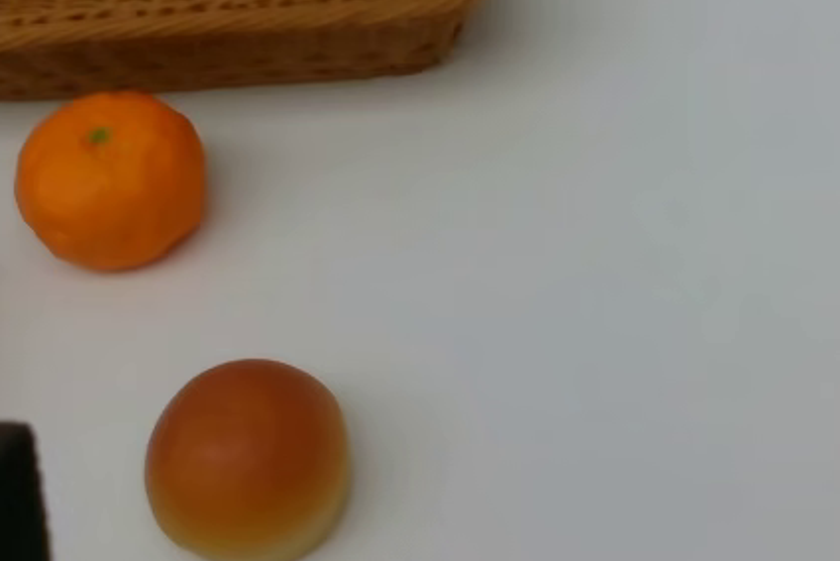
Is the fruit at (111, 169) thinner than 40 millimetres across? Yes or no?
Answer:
no
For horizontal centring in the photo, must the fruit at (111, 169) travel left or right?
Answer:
right
